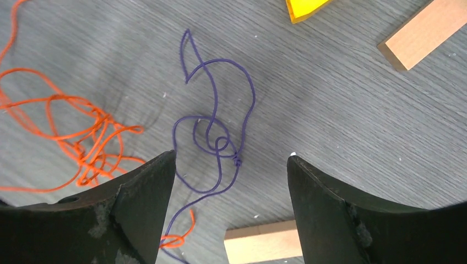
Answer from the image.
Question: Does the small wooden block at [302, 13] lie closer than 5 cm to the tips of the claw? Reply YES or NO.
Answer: NO

